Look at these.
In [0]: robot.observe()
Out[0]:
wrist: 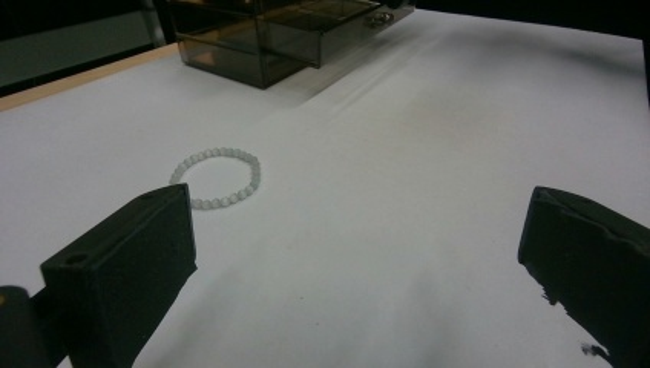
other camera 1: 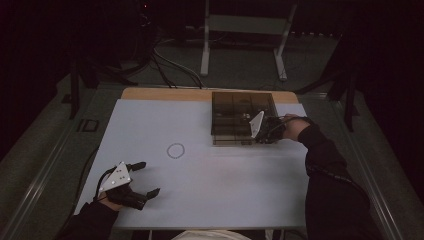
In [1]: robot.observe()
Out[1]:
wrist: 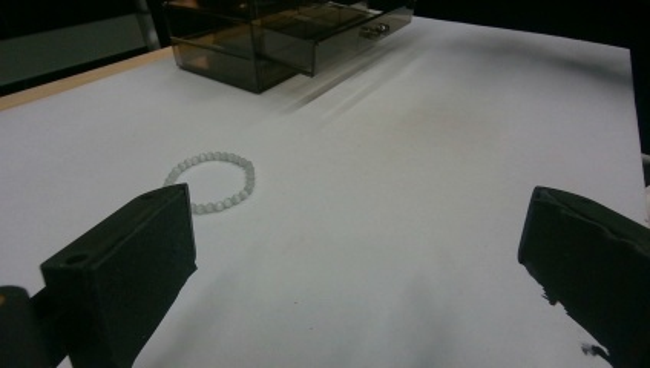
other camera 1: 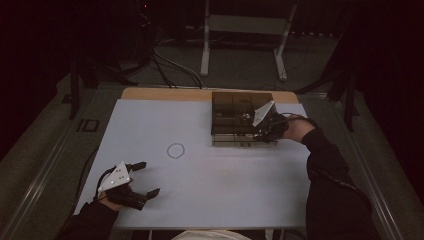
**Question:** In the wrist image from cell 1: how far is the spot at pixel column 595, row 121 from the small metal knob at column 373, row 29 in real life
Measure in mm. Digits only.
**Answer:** 230

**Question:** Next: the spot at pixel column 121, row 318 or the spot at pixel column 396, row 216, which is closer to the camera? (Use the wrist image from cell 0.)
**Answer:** spot at pixel column 121, row 318

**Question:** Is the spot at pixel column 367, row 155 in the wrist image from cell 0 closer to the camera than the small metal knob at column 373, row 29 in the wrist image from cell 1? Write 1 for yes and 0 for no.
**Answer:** 1

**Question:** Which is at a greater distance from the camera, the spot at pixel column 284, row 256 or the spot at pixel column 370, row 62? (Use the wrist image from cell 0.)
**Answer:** spot at pixel column 370, row 62

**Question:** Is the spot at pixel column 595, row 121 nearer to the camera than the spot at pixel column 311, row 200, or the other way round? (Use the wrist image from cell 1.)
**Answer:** spot at pixel column 311, row 200

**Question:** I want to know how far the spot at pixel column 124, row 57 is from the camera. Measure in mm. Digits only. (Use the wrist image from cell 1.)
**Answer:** 1522

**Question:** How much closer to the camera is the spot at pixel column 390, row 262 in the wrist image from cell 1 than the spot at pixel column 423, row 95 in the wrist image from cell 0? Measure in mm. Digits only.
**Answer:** 146

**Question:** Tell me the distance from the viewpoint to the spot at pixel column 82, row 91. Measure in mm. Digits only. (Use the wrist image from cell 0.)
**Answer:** 345

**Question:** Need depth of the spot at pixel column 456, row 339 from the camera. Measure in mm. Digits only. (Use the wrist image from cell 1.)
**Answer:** 147

